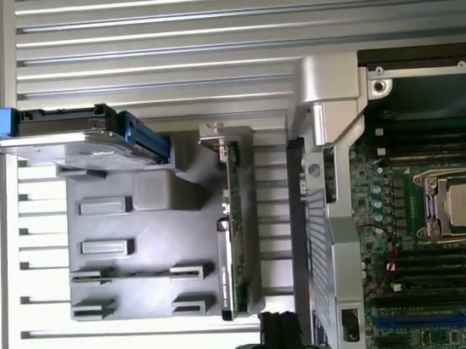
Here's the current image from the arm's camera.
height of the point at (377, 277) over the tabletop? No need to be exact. It's 2 centimeters up.
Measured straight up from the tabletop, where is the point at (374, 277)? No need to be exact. Its height is 2 centimeters.
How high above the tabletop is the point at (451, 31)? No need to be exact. Its height is 0 centimeters.
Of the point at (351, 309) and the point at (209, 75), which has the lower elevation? It's the point at (209, 75).
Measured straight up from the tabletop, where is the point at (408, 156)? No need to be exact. Its height is 2 centimeters.
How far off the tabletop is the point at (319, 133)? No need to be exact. It's 16 centimeters up.
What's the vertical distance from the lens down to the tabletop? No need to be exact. The camera is at 38 centimeters.
